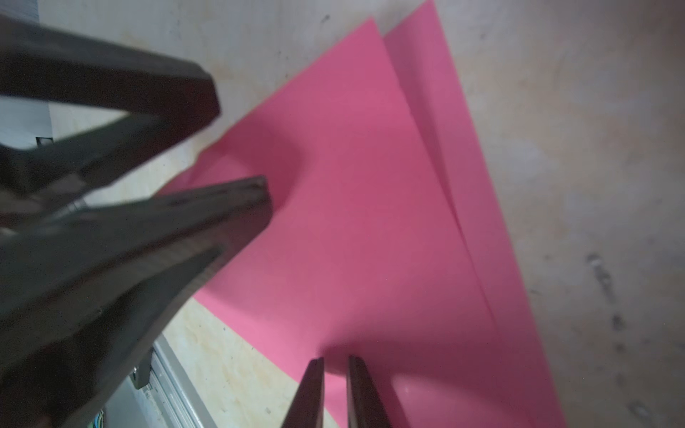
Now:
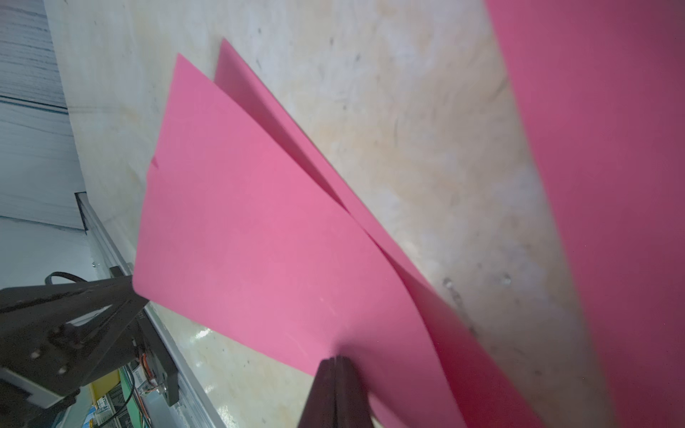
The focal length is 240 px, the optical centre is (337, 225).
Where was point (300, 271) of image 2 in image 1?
[377, 238]
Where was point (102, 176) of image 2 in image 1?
[82, 118]
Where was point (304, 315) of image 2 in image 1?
[370, 291]
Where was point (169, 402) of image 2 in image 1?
[137, 385]
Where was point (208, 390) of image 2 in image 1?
[194, 373]
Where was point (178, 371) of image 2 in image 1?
[155, 351]
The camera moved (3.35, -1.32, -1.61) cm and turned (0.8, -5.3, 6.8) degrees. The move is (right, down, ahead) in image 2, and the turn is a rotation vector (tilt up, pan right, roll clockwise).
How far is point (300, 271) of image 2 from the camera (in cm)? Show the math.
Same point in image 1: (377, 238)
Lens distortion: small
With the camera's turn undone = (377, 238) rotated by (-0.8, 5.3, -6.8) degrees = (402, 235)
Parallax in x = 402 - 300 = 102 px
Pixels from centre = 402 - 337 = 65 px
Depth = (focal length * move right - pixels from centre * move ahead) / parallax = (240 * 3.35 - 65 * (-1.61)) / 102 = (804 - (-104.65)) / 102 = 908.65 / 102 = 8.9 cm
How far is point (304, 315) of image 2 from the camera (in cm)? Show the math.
Same point in image 1: (370, 291)
Lens distortion: small
With the camera's turn undone = (370, 291) rotated by (-0.8, 5.3, -6.8) degrees = (401, 290)
Parallax in x = 401 - 304 = 97 px
Pixels from centre = 401 - 337 = 64 px
Depth = (focal length * move right - pixels from centre * move ahead) / parallax = (240 * 3.35 - 64 * (-1.61)) / 97 = (804 - (-103.04)) / 97 = 907.04 / 97 = 9.4 cm
